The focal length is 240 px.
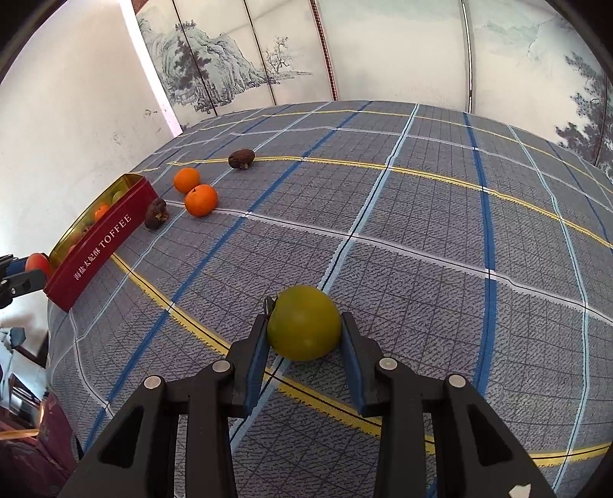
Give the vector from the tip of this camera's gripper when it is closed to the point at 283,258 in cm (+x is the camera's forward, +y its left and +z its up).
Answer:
(4.1, 1.6, 3.8)

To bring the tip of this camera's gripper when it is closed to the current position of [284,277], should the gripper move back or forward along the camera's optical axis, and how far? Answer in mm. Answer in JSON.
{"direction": "forward", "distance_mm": 30}

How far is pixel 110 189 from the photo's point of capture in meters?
0.333

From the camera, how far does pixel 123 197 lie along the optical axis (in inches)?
9.54

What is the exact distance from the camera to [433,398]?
5.9cm

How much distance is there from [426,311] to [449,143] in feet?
0.838

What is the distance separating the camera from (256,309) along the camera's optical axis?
0.482ft

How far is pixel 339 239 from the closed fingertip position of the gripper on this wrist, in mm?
70

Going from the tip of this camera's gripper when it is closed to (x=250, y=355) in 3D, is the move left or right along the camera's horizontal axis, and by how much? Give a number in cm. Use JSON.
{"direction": "left", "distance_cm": 2.2}

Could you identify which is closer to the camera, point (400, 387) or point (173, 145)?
point (400, 387)

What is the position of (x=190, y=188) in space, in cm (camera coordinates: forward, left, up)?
(28.2, 15.4, 9.6)

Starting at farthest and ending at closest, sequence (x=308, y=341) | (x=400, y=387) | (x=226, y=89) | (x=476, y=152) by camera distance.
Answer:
(x=226, y=89) > (x=476, y=152) > (x=308, y=341) > (x=400, y=387)

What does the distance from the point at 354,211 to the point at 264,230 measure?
77 millimetres

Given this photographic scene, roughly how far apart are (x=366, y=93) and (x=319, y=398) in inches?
35.20

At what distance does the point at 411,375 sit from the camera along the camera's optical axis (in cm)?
6.8

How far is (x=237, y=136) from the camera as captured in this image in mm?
417

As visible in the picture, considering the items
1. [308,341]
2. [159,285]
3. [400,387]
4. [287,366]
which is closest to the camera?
[400,387]

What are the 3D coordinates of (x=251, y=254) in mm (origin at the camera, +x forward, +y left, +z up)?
(181, 41, 4)

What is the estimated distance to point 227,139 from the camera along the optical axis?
16.53 inches

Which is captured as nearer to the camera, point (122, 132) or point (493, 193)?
point (493, 193)

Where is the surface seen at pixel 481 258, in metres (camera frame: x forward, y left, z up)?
(0.131, -0.123, 0.001)

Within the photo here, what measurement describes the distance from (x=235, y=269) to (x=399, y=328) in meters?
0.121

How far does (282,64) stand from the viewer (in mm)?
802

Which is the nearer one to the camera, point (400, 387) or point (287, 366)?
point (400, 387)

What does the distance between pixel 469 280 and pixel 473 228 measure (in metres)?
0.052

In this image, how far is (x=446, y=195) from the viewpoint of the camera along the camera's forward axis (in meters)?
0.179

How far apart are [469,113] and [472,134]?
0.149 m
